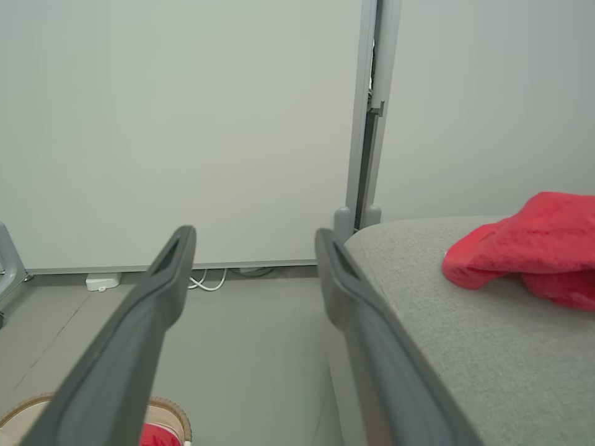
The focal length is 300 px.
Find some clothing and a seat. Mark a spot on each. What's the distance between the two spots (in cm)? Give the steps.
Clothing: at (551, 251), depth ≈ 24.1 cm
Seat: at (458, 346), depth ≈ 26.1 cm
Offset in the image plane ≈ 10.9 cm
Depth offset = 26.1 − 24.1 = 2.0 cm
Straight-line distance = √(offset in the image plane² + depth offset²) = √(10.9² + 2.0²) = 11.1 cm
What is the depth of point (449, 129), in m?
0.697
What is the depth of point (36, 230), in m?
0.828
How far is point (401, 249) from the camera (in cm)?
40.6
